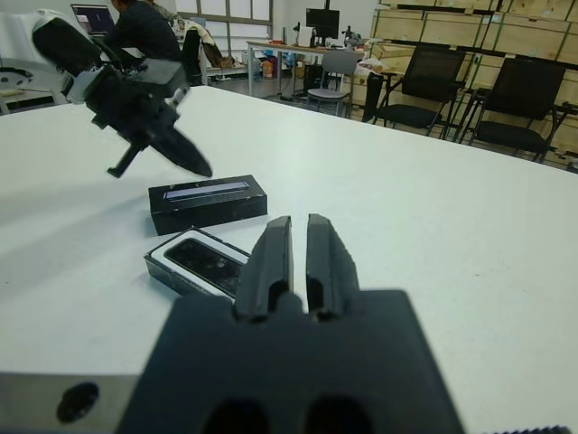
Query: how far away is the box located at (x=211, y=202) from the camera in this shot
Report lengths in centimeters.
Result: 26.9 cm
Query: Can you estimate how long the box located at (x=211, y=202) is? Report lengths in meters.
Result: 0.111 m
